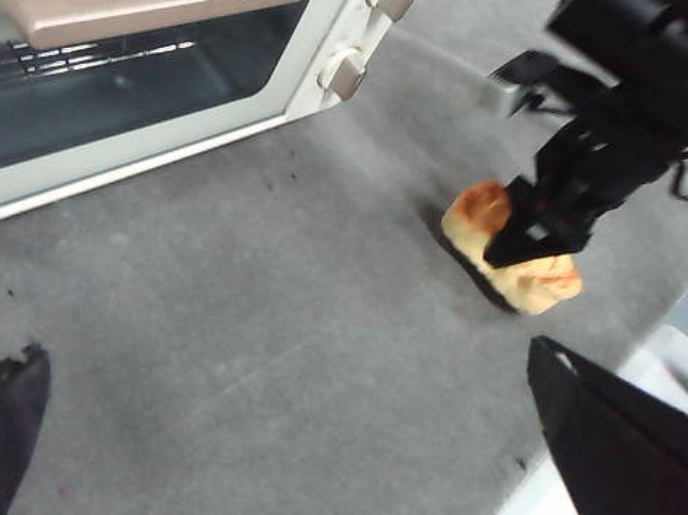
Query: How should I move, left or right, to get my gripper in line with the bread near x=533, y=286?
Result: From what I can see, right.
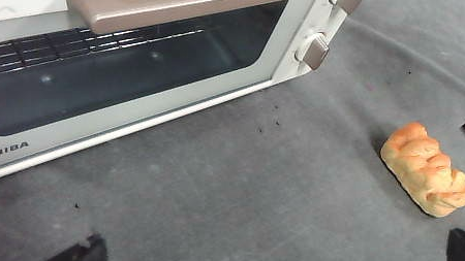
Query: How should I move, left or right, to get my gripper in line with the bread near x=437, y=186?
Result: From what I can see, right.
